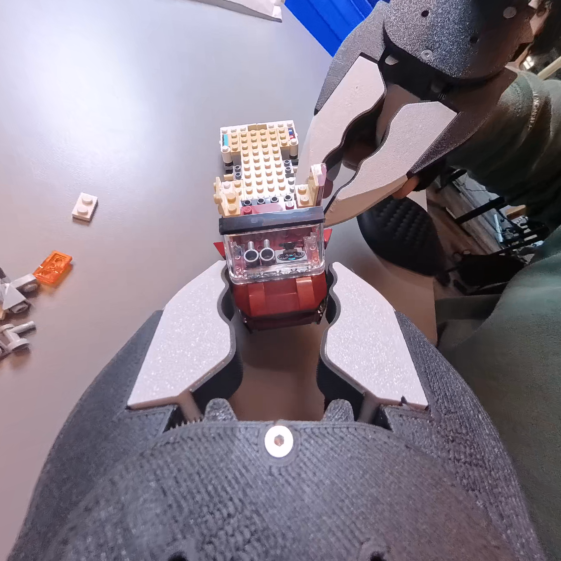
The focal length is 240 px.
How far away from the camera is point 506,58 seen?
0.121m

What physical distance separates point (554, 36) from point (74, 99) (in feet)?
0.988

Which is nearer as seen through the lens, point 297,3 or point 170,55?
point 170,55

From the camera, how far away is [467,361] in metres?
0.232

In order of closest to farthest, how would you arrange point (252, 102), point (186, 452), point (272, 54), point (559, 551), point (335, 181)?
point (186, 452) → point (559, 551) → point (252, 102) → point (335, 181) → point (272, 54)

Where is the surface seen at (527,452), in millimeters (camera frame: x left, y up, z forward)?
(-176, -123, 168)

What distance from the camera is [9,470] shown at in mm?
92

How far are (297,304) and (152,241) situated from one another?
0.107m

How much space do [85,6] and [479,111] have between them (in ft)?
1.017

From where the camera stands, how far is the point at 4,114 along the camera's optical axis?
0.447 feet

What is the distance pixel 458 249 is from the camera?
8.761 feet

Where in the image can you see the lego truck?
[267, 212]

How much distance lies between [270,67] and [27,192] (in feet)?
1.129

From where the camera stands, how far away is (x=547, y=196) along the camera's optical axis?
277mm

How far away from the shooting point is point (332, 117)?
0.142 m

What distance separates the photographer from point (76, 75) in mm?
169

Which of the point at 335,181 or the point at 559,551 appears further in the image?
the point at 335,181

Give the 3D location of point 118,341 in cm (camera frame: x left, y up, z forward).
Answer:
(8.7, -3.3, 12.6)

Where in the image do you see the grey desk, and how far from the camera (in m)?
[121, 91], 0.184 m
